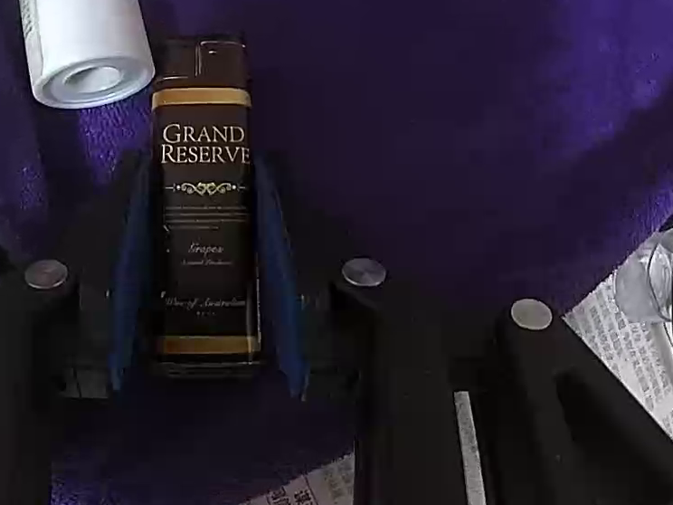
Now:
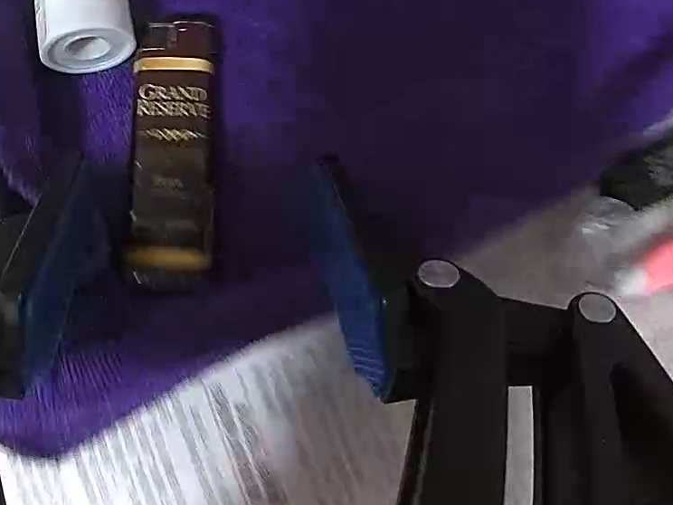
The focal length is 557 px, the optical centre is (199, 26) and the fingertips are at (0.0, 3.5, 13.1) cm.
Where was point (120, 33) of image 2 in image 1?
[137, 59]
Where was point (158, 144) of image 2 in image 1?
[189, 200]
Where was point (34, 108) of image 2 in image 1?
[32, 142]
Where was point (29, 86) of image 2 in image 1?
[23, 116]
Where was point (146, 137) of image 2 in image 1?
[174, 191]
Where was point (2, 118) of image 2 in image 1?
out of view
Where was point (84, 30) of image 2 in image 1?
[89, 59]
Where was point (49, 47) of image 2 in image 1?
[46, 79]
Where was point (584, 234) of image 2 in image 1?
[651, 266]
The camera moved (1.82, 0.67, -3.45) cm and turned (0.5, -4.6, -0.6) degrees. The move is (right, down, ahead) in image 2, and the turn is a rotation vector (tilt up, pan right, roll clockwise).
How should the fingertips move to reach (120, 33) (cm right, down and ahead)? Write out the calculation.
In image 1: (137, 59)
Lens distortion: small
Without the rotation = (137, 59) rotated by (-0.5, 4.6, 0.6) degrees = (182, 63)
Disparity in x = 182 - 120 = 62 px
Pixels from centre = 182 - 199 = -17 px
Depth = (focal length * move right - pixels from centre * move ahead) / disparity = (557 * 1.82 - (-17) * (-3.45)) / 62 = (1013.74 - 58.65) / 62 = 955.09 / 62 = 15.4 cm
Right of the camera = (x - centre x) * depth / focal length = (120 - 199) * 15.4 / 557 = -2.2 cm
Down from the camera = (y - centre y) * depth / focal length = (33 - 26) * 15.4 / 557 = 0.2 cm
Offset = (right, down, depth) - fingertips = (-2.2, 0.2, 15.4) - (0.0, 3.5, 13.1) = (-2.2, -3.3, 2.3) cm
Would closing now pinch that exact spot? no
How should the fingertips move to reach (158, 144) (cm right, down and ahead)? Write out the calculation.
In image 1: (189, 200)
Lens distortion: small
Without the rotation = (189, 200) rotated by (-0.5, 4.6, 0.6) degrees = (232, 206)
Disparity in x = 232 - 158 = 74 px
Pixels from centre = 232 - 199 = 33 px
Depth = (focal length * move right - pixels from centre * move ahead) / disparity = (557 * 1.82 - 33 * (-3.45)) / 74 = (1013.74 - (-113.85)) / 74 = 1127.59 / 74 = 15.2 cm
Right of the camera = (x - centre x) * depth / focal length = (158 - 199) * 15.2 / 557 = -1.1 cm
Down from the camera = (y - centre y) * depth / focal length = (144 - 26) * 15.2 / 557 = 3.2 cm
Offset = (right, down, depth) - fingertips = (-1.1, 3.2, 15.2) - (0.0, 3.5, 13.1) = (-1.1, -0.3, 2.1) cm
Would closing now pinch that exact spot? no
